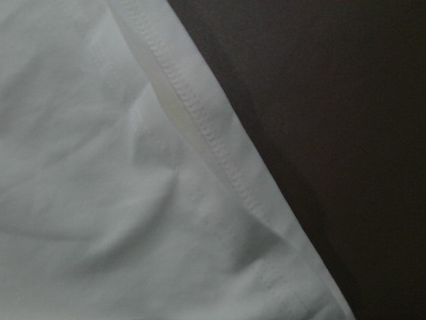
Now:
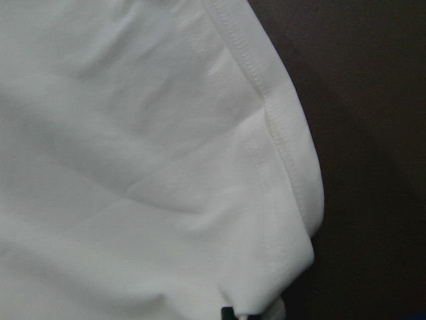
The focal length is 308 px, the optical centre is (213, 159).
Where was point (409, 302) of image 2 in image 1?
out of view
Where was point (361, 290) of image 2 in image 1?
out of view
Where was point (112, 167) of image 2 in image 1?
out of view
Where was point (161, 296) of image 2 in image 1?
out of view
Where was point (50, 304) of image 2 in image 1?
out of view
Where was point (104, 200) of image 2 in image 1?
out of view
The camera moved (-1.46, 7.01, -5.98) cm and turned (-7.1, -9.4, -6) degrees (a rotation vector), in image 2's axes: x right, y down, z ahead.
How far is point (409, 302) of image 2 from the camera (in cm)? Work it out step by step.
In image 1: out of view, so can't triangulate
Depth ≈ 19.6 cm
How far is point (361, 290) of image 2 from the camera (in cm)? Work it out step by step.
In image 1: out of view, so can't triangulate
Depth ≈ 20.1 cm
